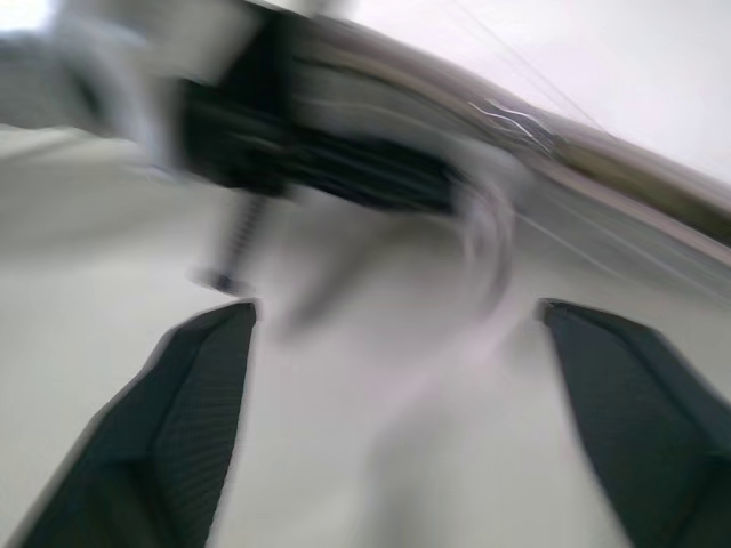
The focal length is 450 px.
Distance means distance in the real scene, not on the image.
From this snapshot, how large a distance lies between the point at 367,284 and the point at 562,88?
8.28 inches

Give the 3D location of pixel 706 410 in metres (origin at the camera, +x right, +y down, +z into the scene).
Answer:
(0.047, 0.018, 0.061)

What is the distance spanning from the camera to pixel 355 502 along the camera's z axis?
13.5 cm

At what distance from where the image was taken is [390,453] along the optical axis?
5.76 inches

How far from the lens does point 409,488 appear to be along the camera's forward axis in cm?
14.1

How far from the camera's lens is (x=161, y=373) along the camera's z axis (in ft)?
0.218

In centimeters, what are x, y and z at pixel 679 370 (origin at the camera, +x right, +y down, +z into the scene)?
(4.8, 1.5, 6.7)

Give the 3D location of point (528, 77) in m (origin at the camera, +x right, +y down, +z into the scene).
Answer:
(0.109, -0.129, 0.295)

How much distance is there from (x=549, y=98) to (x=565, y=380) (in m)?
0.240

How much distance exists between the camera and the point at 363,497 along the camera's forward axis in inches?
5.39

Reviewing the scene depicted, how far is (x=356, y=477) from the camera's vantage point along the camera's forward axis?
5.48 inches

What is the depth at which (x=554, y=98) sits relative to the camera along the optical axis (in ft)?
0.918

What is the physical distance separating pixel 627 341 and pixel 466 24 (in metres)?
0.319

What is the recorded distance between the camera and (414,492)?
5.52 inches

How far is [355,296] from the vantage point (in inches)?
6.97
